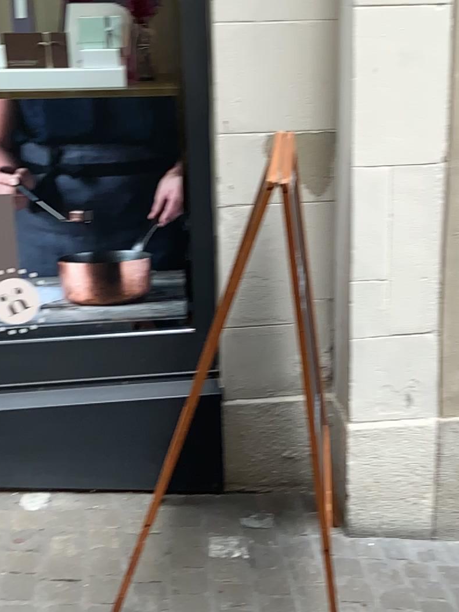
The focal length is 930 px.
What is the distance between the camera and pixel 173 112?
8.44ft

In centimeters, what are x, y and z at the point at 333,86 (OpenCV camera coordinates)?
(29, -61, 254)

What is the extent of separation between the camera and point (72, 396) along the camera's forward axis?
9.08ft

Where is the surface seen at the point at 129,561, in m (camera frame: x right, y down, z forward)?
(-0.25, 0.65, 2.39)

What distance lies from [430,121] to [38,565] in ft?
5.04

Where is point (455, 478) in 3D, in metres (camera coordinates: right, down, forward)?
(0.66, 0.50, 2.71)

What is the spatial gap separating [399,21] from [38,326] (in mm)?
1327

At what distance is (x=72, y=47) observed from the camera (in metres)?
2.91

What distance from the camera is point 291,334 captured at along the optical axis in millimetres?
2710

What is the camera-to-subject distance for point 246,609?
92.3 inches

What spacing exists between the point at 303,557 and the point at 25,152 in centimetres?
135

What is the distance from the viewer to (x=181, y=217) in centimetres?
265

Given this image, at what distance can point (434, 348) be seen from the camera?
257 cm

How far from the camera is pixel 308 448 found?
2381 mm

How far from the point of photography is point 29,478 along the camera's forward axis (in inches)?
109
